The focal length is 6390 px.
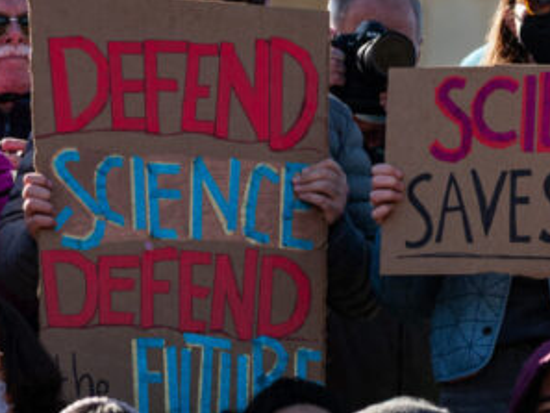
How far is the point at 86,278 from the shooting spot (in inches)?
617

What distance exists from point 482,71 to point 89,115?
1.03 m

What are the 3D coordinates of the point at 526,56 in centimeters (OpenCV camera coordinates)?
(64, -38, 1633)

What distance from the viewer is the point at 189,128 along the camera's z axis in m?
15.9

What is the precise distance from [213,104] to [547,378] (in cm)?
152

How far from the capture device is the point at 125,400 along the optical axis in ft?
51.1

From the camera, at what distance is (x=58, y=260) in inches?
616

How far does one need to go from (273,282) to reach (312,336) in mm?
165

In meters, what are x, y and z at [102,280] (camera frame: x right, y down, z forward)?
(-0.42, 0.18, 15.68)

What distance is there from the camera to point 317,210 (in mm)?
15729

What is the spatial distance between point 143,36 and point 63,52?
204 mm

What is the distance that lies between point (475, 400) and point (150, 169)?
3.51 ft

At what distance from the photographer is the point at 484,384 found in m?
15.4

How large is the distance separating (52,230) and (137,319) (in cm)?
30

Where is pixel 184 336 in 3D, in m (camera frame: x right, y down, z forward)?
(-0.22, 0.32, 15.68)

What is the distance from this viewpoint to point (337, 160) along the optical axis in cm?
1625

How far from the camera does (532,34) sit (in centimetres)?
1614

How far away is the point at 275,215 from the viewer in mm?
15763
